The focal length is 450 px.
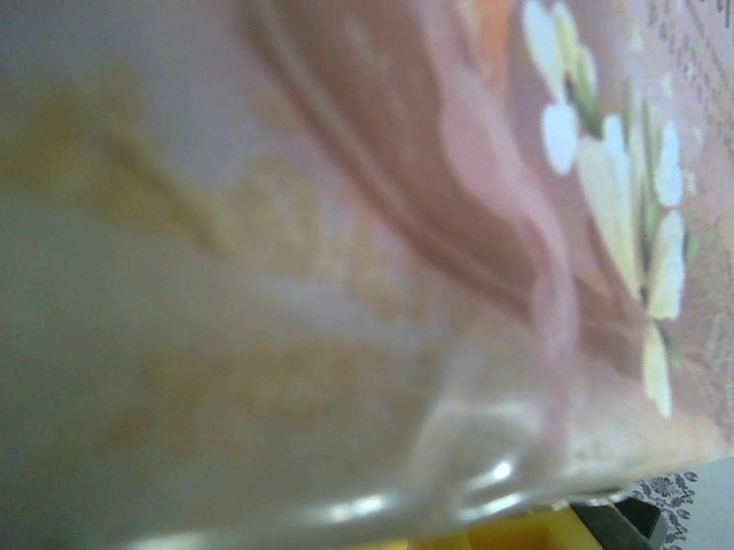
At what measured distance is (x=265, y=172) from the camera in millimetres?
93

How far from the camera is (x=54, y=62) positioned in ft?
0.238

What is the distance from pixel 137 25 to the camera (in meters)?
0.080

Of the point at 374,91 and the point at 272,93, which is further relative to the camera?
the point at 374,91

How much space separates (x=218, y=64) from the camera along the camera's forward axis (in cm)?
8.9

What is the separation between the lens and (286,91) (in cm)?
9.8

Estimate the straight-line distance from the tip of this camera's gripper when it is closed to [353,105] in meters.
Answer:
0.079

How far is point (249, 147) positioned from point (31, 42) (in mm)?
38

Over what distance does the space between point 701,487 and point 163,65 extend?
0.778 m

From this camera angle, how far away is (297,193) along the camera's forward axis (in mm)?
98

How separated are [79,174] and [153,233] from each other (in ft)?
0.046

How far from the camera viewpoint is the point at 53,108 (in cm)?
7.2

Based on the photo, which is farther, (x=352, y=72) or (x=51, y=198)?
(x=352, y=72)

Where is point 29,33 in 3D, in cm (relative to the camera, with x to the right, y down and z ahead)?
(-5.2, -3.9, 7.1)

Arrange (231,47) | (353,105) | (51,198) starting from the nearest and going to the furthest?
(51,198) < (231,47) < (353,105)

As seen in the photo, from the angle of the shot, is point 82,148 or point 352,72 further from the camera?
point 352,72

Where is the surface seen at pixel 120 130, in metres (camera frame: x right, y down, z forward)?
(-0.041, -0.026, 0.077)

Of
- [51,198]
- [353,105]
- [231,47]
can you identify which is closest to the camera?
[51,198]

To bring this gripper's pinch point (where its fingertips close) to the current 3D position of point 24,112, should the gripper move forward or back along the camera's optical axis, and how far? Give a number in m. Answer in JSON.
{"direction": "back", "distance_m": 0.024}

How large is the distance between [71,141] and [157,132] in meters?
0.014

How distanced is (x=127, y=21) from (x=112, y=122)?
0.020m

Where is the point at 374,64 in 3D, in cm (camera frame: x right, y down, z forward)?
(0.4, -5.6, 11.8)

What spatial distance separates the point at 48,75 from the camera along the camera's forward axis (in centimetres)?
7.2

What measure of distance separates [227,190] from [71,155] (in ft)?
0.085

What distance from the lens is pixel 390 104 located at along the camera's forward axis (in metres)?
0.121

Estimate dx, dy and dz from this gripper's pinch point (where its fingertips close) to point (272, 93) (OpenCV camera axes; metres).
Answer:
(-0.019, -0.074, 0.002)
